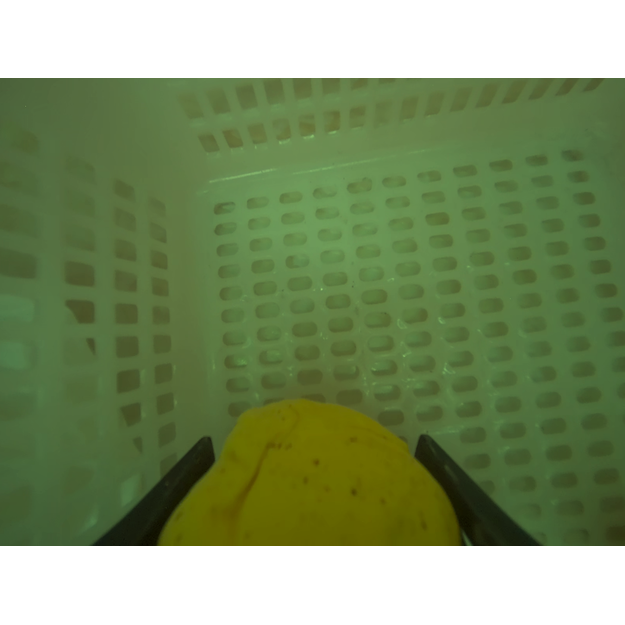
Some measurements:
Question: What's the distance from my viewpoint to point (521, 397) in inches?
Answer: It's 4.3 inches away.

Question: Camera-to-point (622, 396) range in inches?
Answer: 4.2 inches, roughly.

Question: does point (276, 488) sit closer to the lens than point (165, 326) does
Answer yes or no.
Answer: yes

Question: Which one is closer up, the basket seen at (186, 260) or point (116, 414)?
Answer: That would be point (116, 414).

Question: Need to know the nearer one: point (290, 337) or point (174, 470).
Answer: Looks like point (174, 470).

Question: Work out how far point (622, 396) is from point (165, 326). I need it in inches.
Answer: I'd say 7.3 inches.

